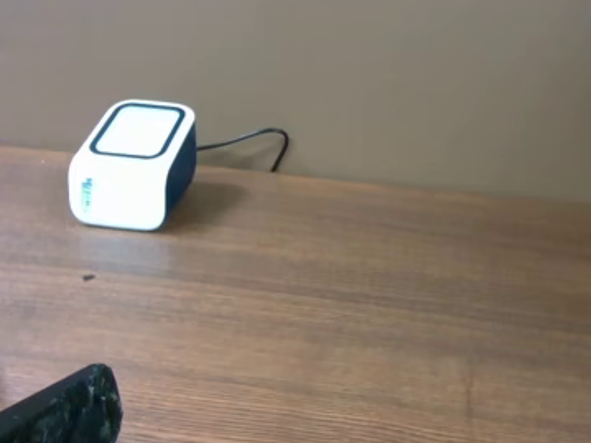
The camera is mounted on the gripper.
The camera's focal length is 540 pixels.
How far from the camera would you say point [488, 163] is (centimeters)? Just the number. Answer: 59.6
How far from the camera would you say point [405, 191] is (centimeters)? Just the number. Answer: 60.7
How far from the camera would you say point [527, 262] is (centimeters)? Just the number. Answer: 47.7
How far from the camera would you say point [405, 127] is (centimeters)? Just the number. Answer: 59.6
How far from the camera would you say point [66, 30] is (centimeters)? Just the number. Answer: 62.2
